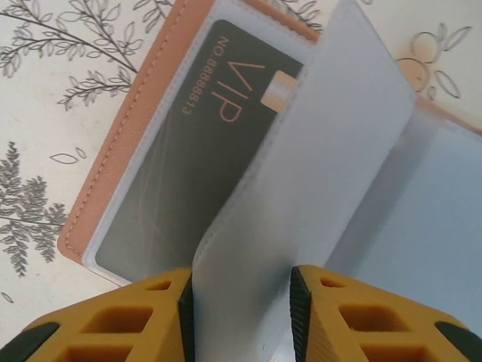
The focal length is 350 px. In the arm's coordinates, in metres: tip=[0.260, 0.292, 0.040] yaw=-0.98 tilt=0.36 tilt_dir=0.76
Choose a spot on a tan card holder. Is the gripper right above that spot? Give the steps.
Tan card holder: pixel (135, 121)
Going straight down, the gripper lands at: (245, 283)
Gap right in the image ≈ -0.036 m
Gap up in the image ≈ 0.043 m
Image right, in the arm's axes = (cos(yaw), sin(yaw)) = (cos(-0.98), sin(-0.98)) = (0.557, -0.830)
Image up, in the arm's axes = (-sin(yaw), cos(yaw)) = (0.830, 0.557)
Move = gap right · image right + gap up · image up = -0.036 · (0.557, -0.830) + 0.043 · (0.830, 0.557) = (0.016, 0.054) m
Goal = tip + move = (0.260, 0.292) + (0.016, 0.054) = (0.276, 0.346) m
Distance to move = √(0.016² + 0.054²) = 0.056 m
Lined up (within 0.02 m)? 0.056 ≥ 0.02, so no
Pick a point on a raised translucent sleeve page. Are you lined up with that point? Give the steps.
Raised translucent sleeve page: pixel (323, 157)
Going straight down, the gripper lands at: (245, 283)
Gap right in the image ≈ 0.021 m
Gap up in the image ≈ 0.034 m
Image right, in the arm's axes = (cos(yaw), sin(yaw)) = (cos(-0.98), sin(-0.98)) = (0.557, -0.830)
Image up, in the arm's axes = (-sin(yaw), cos(yaw)) = (0.830, 0.557)
Move = gap right · image right + gap up · image up = 0.021 · (0.557, -0.830) + 0.034 · (0.830, 0.557) = (0.040, 0.002) m
Goal = tip + move = (0.260, 0.292) + (0.040, 0.002) = (0.300, 0.294) m
Distance to move = √(0.040² + 0.002²) = 0.040 m
Lined up (within 0.02 m)? 0.040 ≥ 0.02, so no
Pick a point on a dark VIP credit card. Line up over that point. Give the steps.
Dark VIP credit card: pixel (198, 157)
Going straight down, the gripper lands at: (245, 283)
Gap right in the image ≈ -0.014 m
Gap up in the image ≈ 0.032 m
Image right, in the arm's axes = (cos(yaw), sin(yaw)) = (cos(-0.98), sin(-0.98)) = (0.557, -0.830)
Image up, in the arm's axes = (-sin(yaw), cos(yaw)) = (0.830, 0.557)
Move = gap right · image right + gap up · image up = -0.014 · (0.557, -0.830) + 0.032 · (0.830, 0.557) = (0.019, 0.029) m
Goal = tip + move = (0.260, 0.292) + (0.019, 0.029) = (0.279, 0.321) m
Distance to move = √(0.019² + 0.029²) = 0.035 m
Lined up to begin with (within 0.02 m)? 0.035 ≥ 0.02, so no
